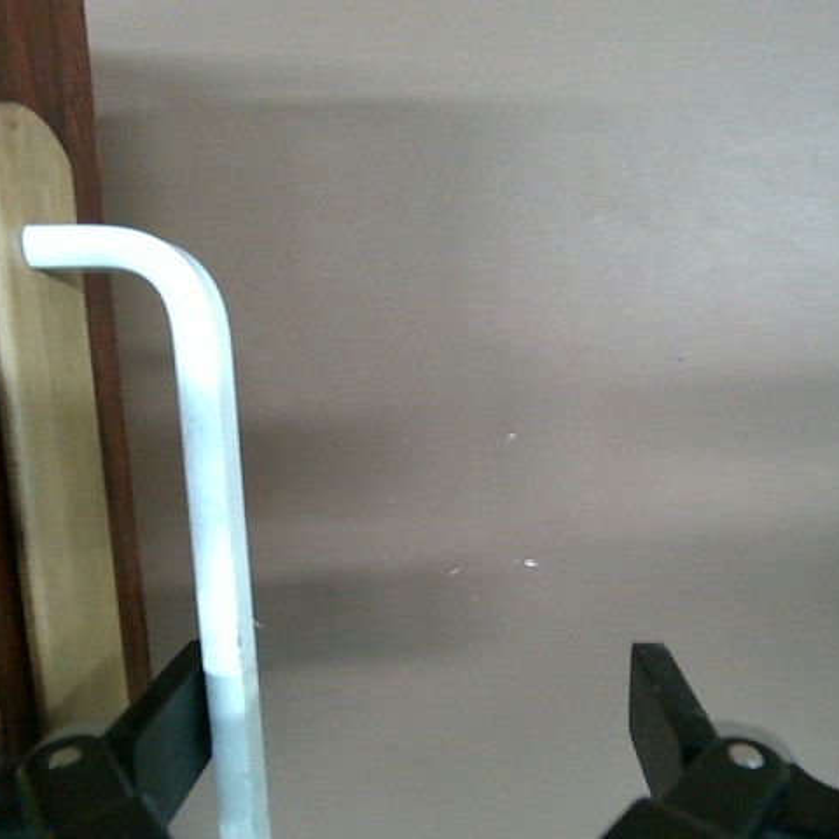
What is the full left/right, up/down, forward/back move of the jaws toward the handle at pixel (55,245)?
Head 6.9 centimetres left, 10.0 centimetres up and 2.8 centimetres back.

